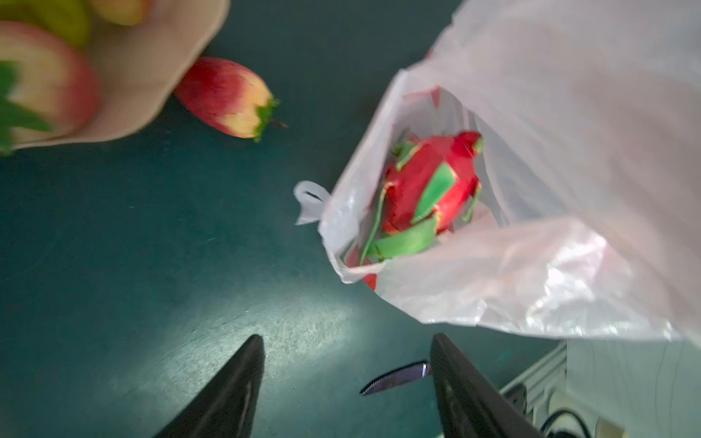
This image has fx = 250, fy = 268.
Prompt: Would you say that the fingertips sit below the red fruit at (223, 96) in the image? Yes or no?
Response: yes

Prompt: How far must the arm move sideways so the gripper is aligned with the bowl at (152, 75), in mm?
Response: 117 left

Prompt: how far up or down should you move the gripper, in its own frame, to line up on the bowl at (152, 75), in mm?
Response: 91 up

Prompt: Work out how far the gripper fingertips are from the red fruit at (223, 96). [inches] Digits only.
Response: 7.5

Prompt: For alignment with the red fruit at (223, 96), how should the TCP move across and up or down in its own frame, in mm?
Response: 93 left, 78 up

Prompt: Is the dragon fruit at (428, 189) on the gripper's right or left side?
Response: right

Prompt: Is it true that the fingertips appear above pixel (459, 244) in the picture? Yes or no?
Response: no

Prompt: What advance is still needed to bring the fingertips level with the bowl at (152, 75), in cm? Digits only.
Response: 10.8

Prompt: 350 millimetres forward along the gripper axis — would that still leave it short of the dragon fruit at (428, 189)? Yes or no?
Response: no

